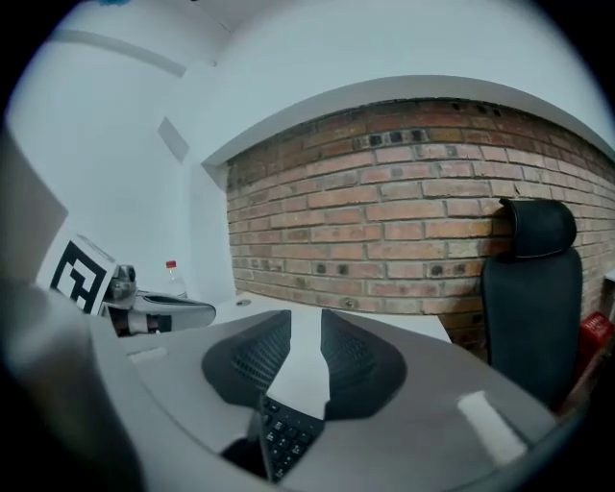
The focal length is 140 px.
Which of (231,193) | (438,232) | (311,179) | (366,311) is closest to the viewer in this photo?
(438,232)

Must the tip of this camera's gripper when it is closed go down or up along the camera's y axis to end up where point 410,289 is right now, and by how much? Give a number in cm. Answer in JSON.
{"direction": "down", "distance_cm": 8.9}

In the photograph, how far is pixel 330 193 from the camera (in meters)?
0.463

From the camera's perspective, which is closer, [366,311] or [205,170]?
[366,311]

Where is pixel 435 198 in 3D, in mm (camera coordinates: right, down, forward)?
(365, -124, 323)

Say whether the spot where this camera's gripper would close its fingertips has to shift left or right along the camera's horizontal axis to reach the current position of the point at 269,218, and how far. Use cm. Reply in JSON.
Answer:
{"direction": "left", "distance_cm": 14.6}

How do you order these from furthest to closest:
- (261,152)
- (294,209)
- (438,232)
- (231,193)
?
(231,193) > (261,152) > (294,209) > (438,232)

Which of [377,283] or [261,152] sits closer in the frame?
[377,283]

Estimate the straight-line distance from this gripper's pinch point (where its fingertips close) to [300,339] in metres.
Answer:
0.315

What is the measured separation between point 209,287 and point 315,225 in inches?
22.99

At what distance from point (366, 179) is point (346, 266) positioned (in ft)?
0.926

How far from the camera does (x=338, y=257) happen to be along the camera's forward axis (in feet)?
1.534

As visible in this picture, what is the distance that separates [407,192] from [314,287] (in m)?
0.434

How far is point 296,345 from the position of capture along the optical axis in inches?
12.77

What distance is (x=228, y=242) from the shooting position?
719 mm

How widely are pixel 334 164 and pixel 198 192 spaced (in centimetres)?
62.0

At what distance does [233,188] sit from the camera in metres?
0.678

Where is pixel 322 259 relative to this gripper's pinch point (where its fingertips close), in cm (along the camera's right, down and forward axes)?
(6.1, 0.7, 38.8)

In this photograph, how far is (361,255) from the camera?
17.08 inches

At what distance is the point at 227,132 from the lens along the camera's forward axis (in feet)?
1.522

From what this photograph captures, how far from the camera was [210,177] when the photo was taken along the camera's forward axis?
62.7 cm

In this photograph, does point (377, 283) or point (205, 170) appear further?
point (205, 170)

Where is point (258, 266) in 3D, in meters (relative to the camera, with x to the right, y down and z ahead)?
(-0.220, 0.110, 0.635)

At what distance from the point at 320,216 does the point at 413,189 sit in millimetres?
300

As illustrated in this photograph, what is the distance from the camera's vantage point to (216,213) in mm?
664

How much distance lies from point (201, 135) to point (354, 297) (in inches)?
39.28

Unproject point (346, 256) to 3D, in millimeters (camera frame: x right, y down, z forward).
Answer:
(127, 44, 456)
